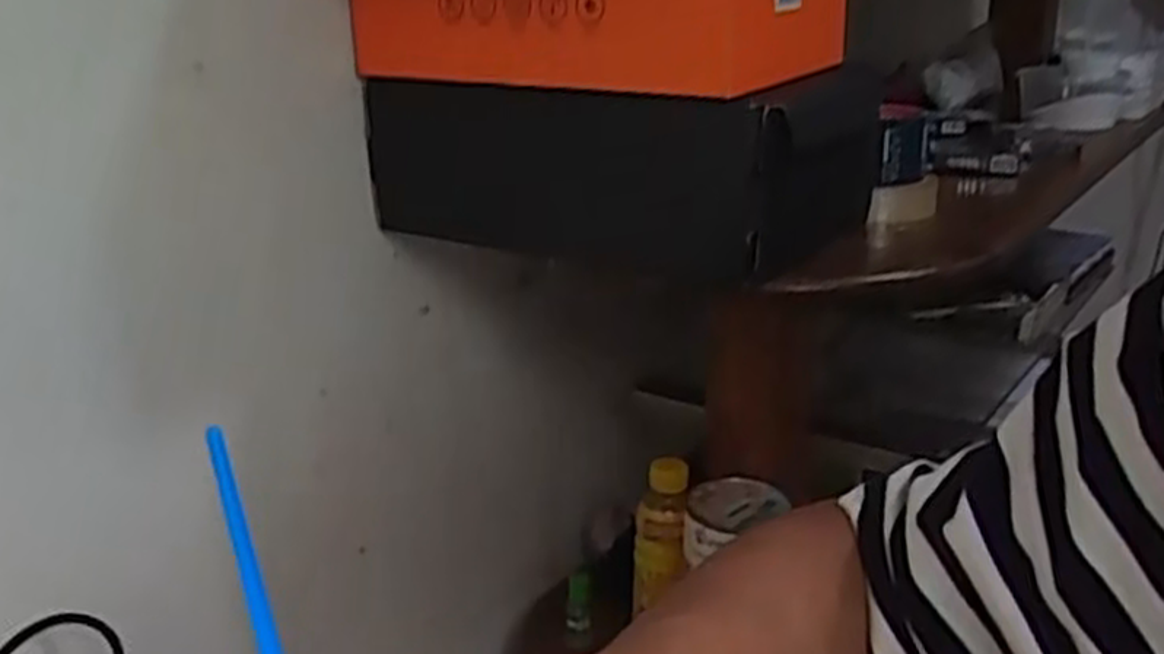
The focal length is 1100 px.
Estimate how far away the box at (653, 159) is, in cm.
76.3
